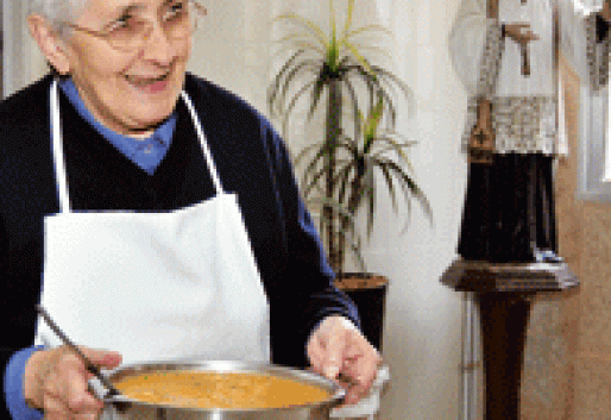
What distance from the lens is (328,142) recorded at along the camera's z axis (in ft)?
11.7

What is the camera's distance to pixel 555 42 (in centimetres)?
371

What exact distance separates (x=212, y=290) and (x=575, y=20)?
2.43 metres

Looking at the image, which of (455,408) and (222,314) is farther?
(455,408)

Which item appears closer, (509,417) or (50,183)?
(50,183)

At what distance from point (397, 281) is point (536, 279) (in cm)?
65

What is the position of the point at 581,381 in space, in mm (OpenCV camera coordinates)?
(1107, 685, 4314)

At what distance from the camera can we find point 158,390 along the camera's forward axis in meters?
1.20

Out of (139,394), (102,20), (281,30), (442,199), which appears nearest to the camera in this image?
(139,394)

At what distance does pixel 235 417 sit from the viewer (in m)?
1.01

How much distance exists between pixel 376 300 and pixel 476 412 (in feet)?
4.39

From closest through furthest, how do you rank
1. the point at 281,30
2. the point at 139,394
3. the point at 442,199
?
1. the point at 139,394
2. the point at 281,30
3. the point at 442,199

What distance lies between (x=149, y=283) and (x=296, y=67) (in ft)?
6.89

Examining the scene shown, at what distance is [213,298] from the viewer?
1.65 meters

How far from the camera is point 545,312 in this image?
14.6ft

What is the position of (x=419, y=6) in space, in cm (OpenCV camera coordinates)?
(44, -78, 414)

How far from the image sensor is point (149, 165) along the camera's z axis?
1.63m

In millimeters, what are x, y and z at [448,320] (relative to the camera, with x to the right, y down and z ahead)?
(586, 452, 4411)

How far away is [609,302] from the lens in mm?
4209

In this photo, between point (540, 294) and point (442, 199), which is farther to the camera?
point (442, 199)

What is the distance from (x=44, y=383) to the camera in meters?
1.21

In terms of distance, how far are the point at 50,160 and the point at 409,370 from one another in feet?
9.51

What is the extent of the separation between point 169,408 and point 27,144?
25.8 inches
